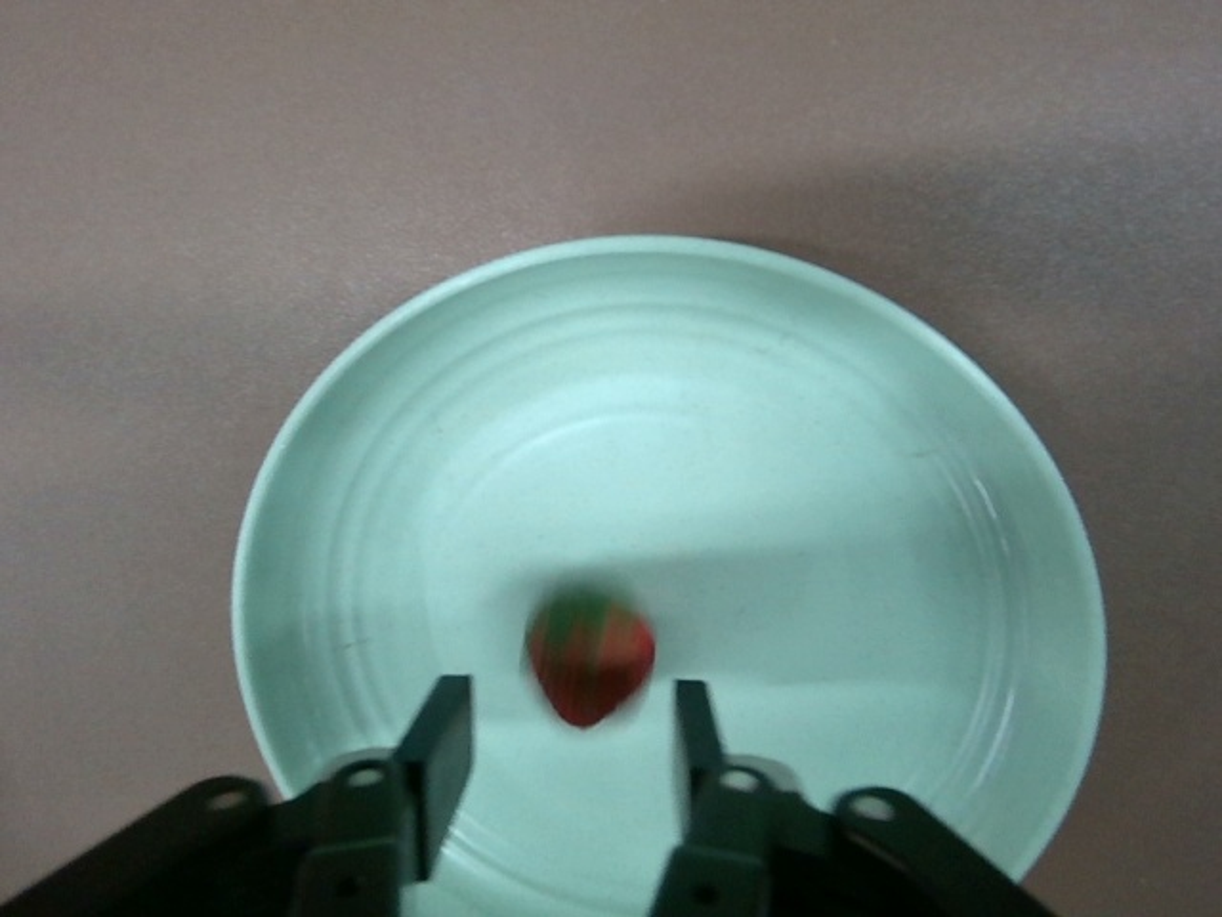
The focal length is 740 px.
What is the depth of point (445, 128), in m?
0.169
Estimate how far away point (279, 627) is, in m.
0.185
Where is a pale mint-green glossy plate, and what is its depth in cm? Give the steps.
Location: (711, 425)
Edge pixels: (236, 614), (1081, 528)
Apparent size = √((1081 - 236)² + (614 - 528)²) = 849 px
Real size ≈ 18.9 cm
Depth = focal length × real size / apparent size = 740 × 18.9 / 849 = 16.5 cm
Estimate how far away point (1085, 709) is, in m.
0.159
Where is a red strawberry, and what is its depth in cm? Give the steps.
Location: (587, 640)
Edge pixels: (542, 607), (631, 696)
Apparent size = √((631 - 542)² + (696 - 607)²) = 126 px
Real size ≈ 3.2 cm
Depth = focal length × real size / apparent size = 740 × 3.2 / 126 = 18.8 cm
